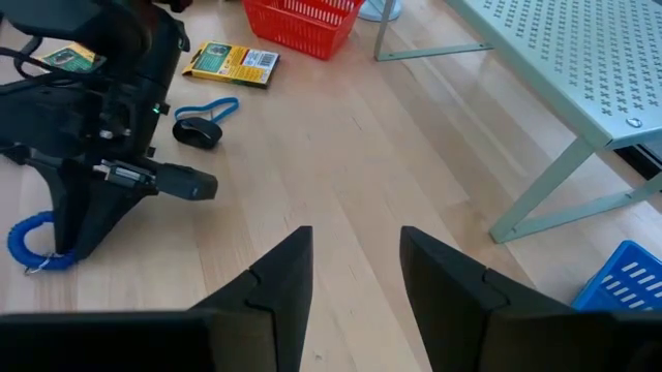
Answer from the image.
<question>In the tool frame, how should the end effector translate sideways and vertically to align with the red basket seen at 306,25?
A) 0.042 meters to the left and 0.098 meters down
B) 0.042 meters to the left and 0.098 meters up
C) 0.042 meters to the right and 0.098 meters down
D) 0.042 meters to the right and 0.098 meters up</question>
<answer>B) 0.042 meters to the left and 0.098 meters up</answer>
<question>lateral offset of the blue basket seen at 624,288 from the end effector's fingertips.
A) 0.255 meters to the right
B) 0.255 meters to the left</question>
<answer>A) 0.255 meters to the right</answer>
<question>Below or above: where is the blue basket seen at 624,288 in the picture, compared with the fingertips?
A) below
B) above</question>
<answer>A) below</answer>
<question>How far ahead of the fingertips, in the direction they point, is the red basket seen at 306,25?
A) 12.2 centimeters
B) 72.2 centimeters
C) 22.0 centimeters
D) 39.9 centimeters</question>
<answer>D) 39.9 centimeters</answer>
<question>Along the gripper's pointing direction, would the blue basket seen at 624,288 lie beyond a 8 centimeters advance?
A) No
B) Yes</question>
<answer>B) Yes</answer>
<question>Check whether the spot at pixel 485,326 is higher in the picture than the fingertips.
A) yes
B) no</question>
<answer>B) no</answer>
